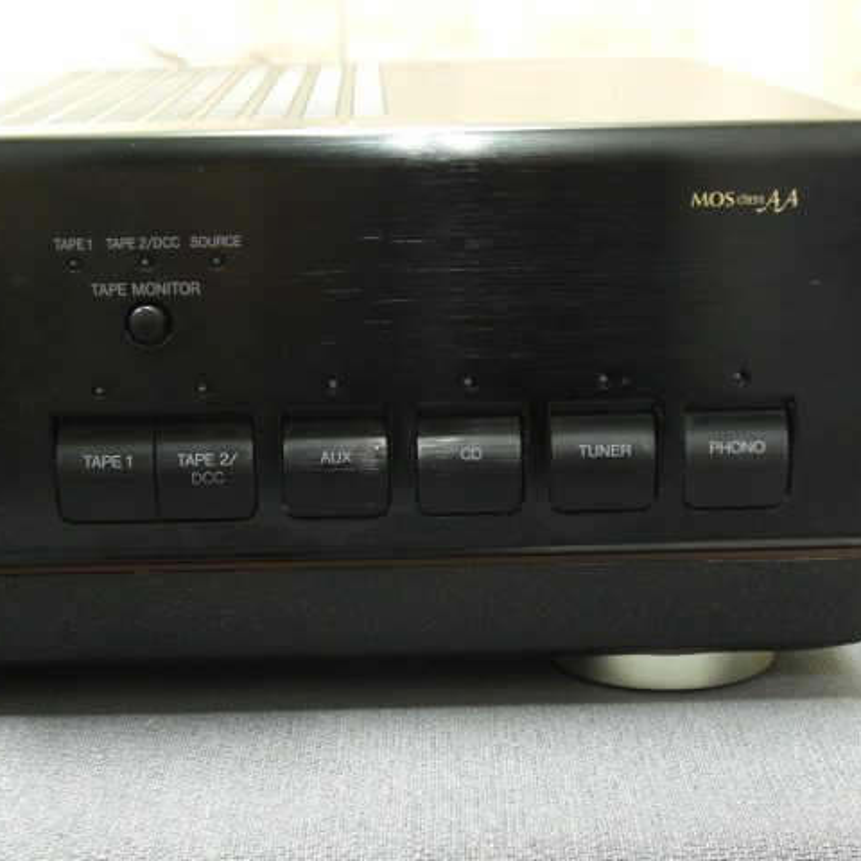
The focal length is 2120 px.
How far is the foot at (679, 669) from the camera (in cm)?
51.4
